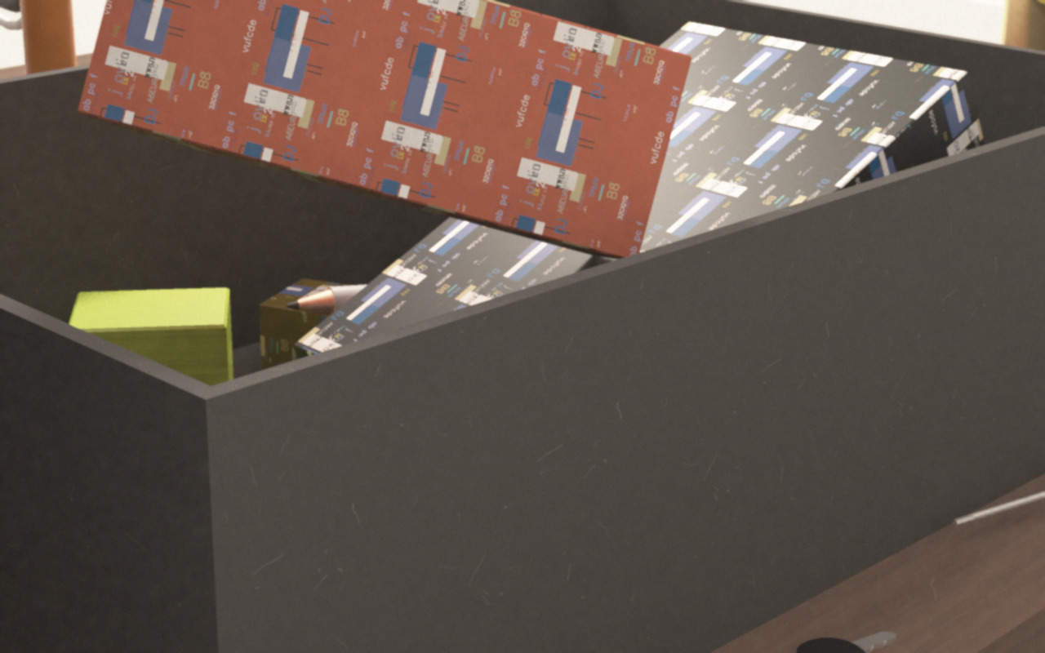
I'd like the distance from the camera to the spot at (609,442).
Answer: 68.5 cm
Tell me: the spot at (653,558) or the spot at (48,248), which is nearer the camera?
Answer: the spot at (653,558)
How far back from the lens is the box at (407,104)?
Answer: 73.3 cm
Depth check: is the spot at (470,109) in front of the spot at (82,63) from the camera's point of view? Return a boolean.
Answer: true
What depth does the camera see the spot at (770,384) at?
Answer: 74.6 cm
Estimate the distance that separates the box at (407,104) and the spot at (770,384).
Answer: 17.3 cm
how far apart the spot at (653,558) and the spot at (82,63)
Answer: 118.4 cm
